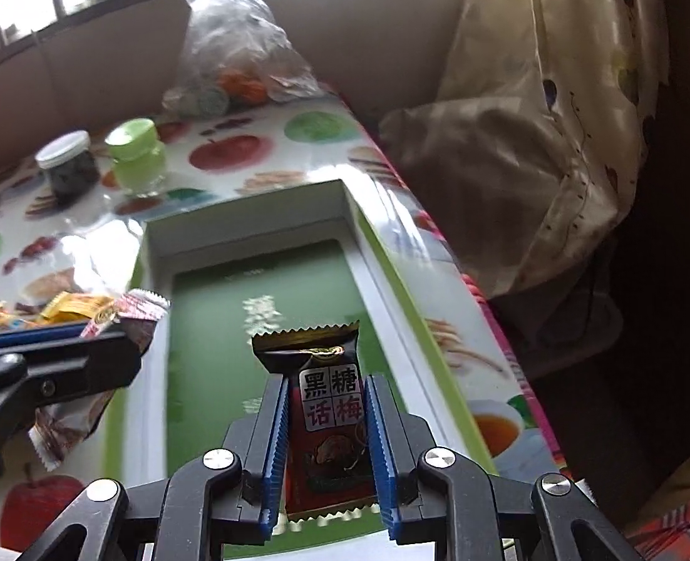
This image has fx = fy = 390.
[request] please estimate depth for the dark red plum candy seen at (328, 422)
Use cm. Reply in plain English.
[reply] 11.1 cm, roughly.
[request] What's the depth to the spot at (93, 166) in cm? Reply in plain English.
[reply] It's roughly 36.7 cm from the lens.
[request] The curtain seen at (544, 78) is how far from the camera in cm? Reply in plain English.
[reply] Approximately 41.7 cm.
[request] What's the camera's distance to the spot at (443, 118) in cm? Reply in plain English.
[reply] The depth is 55.8 cm.
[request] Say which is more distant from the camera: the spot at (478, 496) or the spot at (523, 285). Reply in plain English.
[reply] The spot at (523, 285).
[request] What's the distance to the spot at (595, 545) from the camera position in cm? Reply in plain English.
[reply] The camera is 4.9 cm from the spot at (595, 545).
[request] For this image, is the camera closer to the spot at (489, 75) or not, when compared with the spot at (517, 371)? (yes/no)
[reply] no
